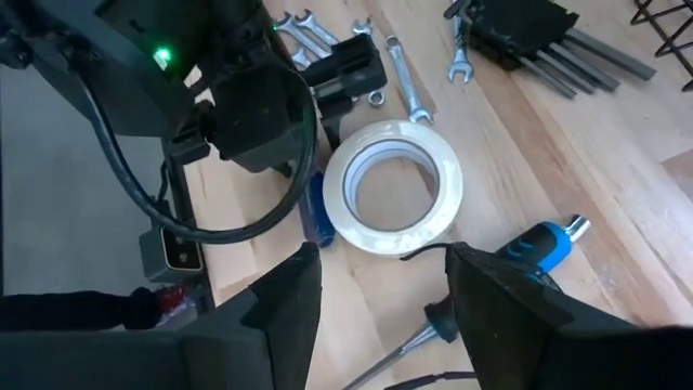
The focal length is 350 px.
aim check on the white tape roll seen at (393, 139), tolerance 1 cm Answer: no
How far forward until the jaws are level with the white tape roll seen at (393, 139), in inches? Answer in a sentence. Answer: In the gripper's forward direction, the gap from the tips to the white tape roll seen at (393, 139) measures 8.1 in.
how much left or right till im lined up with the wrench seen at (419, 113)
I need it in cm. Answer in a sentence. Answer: Lining my fingers up with the wrench seen at (419, 113) takes a sideways move of 5.3 cm to the right.
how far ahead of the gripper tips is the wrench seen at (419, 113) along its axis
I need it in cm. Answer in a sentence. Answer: Ignoring sideways offset, the wrench seen at (419, 113) is ahead of the fingertips along the approach axis by 24.9 cm.
